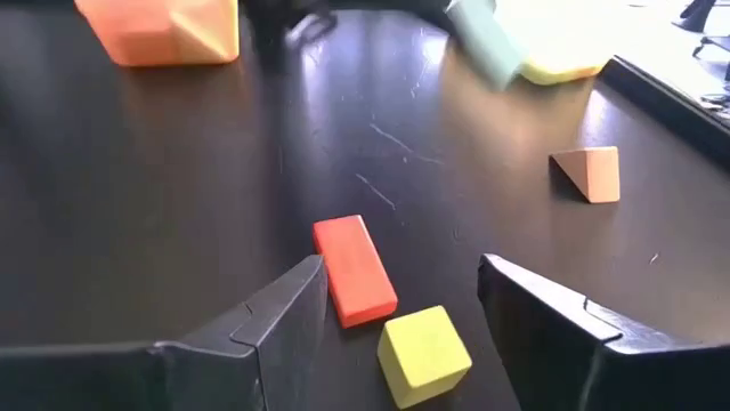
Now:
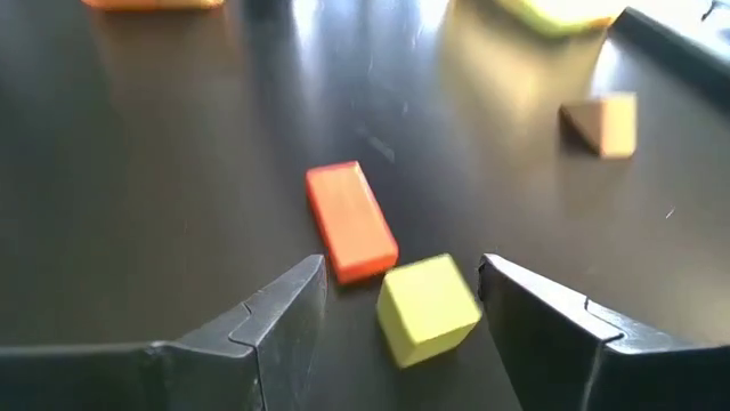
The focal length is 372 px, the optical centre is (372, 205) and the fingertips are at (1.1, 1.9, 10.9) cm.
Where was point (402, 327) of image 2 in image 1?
[400, 371]
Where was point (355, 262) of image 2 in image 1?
[357, 308]
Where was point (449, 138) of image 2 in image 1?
[448, 187]
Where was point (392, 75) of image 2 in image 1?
[394, 128]
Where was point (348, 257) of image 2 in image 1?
[351, 304]
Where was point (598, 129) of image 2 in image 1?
[585, 177]
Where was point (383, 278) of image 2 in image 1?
[383, 325]
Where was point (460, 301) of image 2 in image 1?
[453, 348]
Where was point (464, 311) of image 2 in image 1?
[457, 357]
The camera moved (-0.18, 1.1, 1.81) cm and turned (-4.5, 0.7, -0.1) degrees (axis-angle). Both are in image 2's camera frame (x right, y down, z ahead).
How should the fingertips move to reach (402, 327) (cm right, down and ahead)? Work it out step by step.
Match in image 1: (400, 371)
Lens distortion: small, but the shift is too small to rely on once the turn is undone
Estimated depth ≈ 14.0 cm
Right of the camera = (x - centre x) × depth / focal length = (402 - 372) × 14.0 / 372 = 1.1 cm
Down from the camera = (y - centre y) × depth / focal length = (327 - 205) × 14.0 / 372 = 4.6 cm
From the fingertips = (right, down, depth) - fingertips = (1.1, 4.6, 14.0) - (1.1, 1.9, 10.9) = (0.0, 2.7, 3.1) cm
Is that point where the fingertips would close? no
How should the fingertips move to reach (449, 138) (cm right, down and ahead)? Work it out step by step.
Match in image 1: (448, 187)
Lens distortion: small
With the camera's turn undone = (448, 187) rotated by (4.5, -0.7, 0.1) degrees = (444, 158)
Shift in y = 158 - 138 = 20 px
Pixels from centre = 158 - 205 = -47 px
Depth = (focal length × move down - pixels from centre × move ahead) / shift = (372 × 1.1 - (-47) × 1.81) / 20 = (409.2 - (-85.07)) / 20 = 494.27 / 20 = 24.7 cm
Right of the camera = (x - centre x) × depth / focal length = (449 - 372) × 24.7 / 372 = 5.1 cm
Down from the camera = (y - centre y) × depth / focal length = (138 - 205) × 24.7 / 372 = -4.4 cm
From the fingertips = (right, down, depth) - fingertips = (5.1, -4.4, 24.7) - (1.1, 1.9, 10.9) = (4.0, -6.3, 13.8) cm
Is that point where the fingertips would close? no
